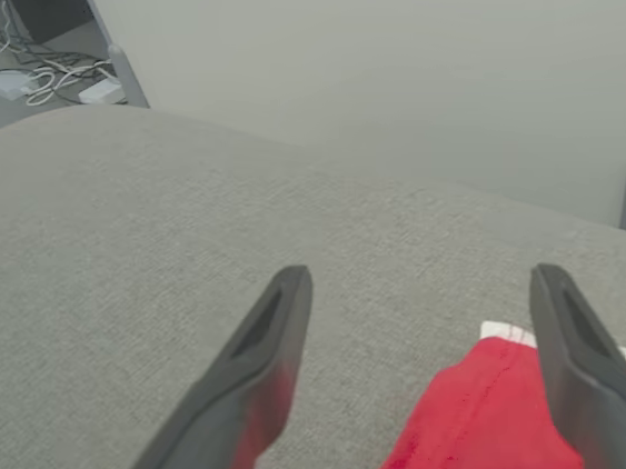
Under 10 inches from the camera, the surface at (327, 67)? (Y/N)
N
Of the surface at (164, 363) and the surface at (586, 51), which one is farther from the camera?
the surface at (586, 51)
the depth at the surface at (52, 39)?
roughly 74.2 inches
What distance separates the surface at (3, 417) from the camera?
roughly 10.1 inches
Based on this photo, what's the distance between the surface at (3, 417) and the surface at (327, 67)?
roughly 23.3 inches
